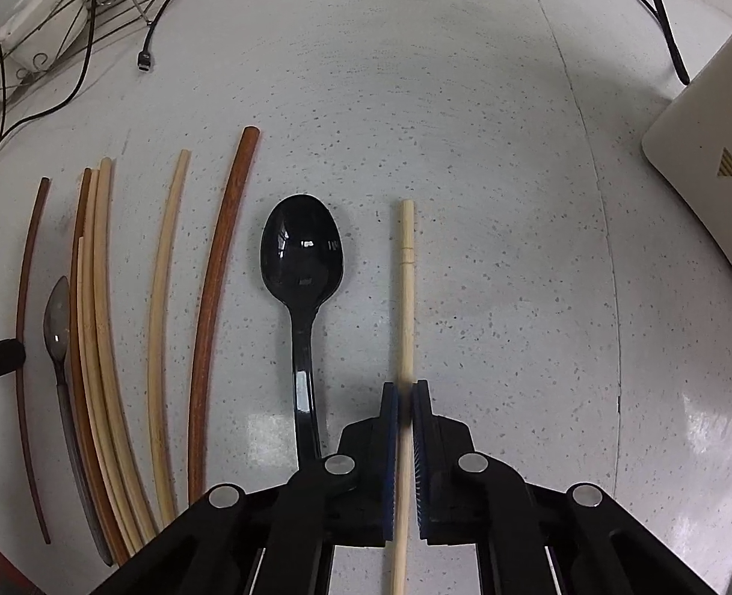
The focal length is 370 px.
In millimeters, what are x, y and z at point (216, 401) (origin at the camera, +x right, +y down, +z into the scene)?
(-62, 42, 139)

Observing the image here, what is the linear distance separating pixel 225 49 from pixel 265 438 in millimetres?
219

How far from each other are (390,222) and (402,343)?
0.05m

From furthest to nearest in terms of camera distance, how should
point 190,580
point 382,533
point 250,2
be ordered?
point 250,2 → point 382,533 → point 190,580

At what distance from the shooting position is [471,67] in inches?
6.12

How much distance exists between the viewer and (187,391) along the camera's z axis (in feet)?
0.47

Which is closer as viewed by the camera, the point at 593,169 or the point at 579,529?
the point at 579,529

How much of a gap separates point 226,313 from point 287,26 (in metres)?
0.17

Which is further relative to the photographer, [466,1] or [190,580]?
[466,1]

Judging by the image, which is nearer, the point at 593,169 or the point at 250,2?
the point at 593,169

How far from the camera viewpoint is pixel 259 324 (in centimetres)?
14.3

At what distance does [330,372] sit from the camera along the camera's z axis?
13.6cm

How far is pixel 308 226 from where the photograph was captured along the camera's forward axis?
13.2 centimetres

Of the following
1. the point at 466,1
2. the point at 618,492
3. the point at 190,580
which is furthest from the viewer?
the point at 466,1

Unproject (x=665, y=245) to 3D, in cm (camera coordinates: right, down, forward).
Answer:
(13.6, -2.5, 12.7)

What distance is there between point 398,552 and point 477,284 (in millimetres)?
110

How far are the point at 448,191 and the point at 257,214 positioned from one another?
0.08m

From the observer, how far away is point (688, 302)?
12.0cm

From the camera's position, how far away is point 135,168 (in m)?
0.17

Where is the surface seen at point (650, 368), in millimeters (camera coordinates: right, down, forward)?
(118, 30, 119)

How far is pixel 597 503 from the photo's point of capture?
56 millimetres

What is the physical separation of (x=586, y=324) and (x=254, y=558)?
136 millimetres

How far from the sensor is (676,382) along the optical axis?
0.378 ft
